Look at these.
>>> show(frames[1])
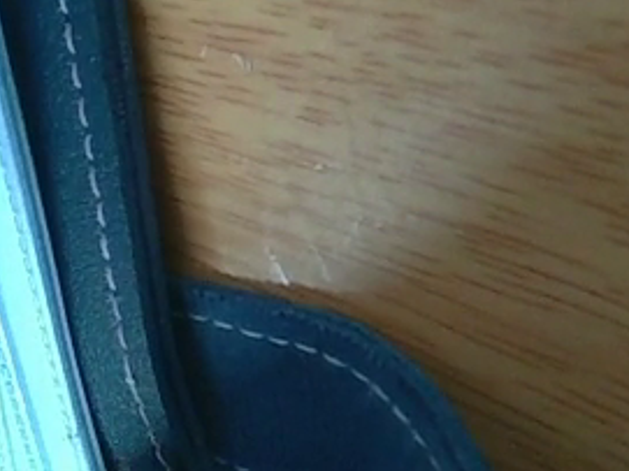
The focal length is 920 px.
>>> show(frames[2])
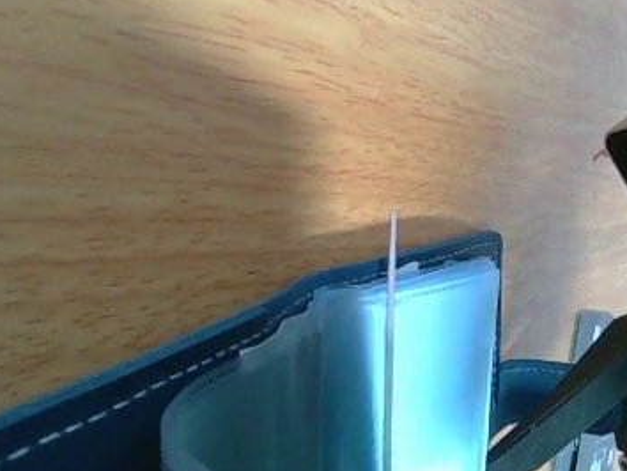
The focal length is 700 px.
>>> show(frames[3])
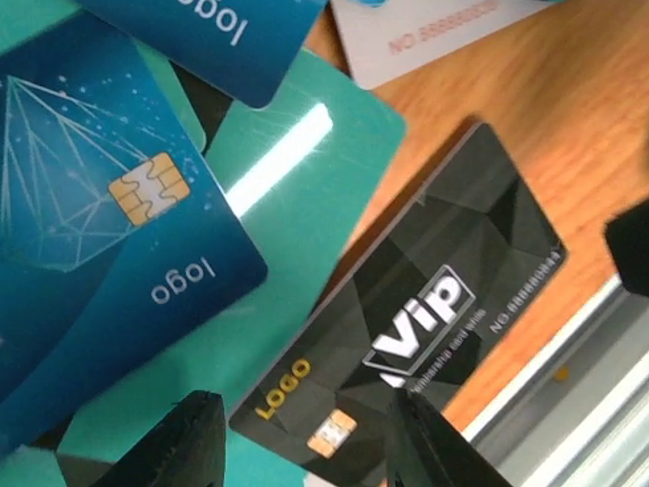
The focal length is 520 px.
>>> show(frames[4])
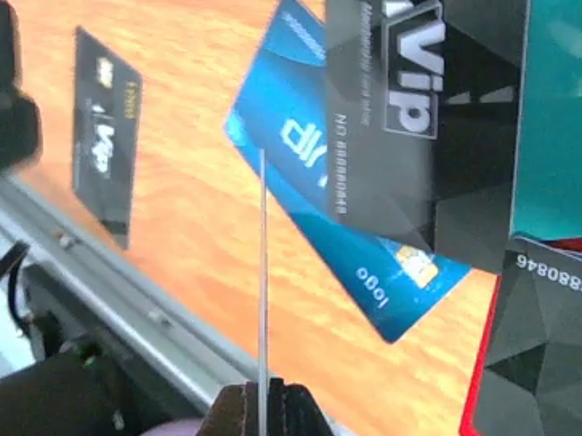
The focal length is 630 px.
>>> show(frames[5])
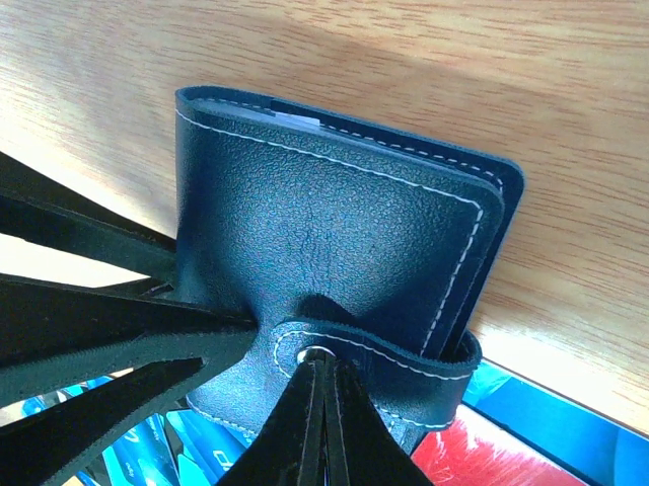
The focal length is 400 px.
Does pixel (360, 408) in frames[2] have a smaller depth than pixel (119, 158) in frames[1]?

No

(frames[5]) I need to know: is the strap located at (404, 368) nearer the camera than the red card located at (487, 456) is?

Yes

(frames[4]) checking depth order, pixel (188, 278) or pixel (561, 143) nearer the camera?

pixel (561, 143)

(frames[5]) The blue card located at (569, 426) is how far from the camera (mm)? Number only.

92

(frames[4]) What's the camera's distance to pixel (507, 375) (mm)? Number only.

146

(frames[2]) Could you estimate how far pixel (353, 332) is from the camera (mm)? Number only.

120

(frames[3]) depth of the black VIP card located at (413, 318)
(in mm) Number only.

123

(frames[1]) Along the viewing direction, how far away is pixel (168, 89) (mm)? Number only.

70

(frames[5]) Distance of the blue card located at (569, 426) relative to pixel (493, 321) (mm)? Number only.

31

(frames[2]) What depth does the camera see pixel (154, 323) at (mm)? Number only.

97

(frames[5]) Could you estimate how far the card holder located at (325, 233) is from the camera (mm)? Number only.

82

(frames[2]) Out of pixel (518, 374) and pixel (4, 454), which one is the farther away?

pixel (518, 374)

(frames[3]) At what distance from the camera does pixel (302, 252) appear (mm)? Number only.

103

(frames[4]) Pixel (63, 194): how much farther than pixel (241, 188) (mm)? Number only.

112

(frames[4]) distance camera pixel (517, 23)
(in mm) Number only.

123

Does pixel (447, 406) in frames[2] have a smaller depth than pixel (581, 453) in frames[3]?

Yes

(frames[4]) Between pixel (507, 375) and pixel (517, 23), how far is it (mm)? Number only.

77

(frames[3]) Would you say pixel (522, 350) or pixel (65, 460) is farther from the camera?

pixel (522, 350)

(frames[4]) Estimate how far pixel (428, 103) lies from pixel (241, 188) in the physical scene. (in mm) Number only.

79

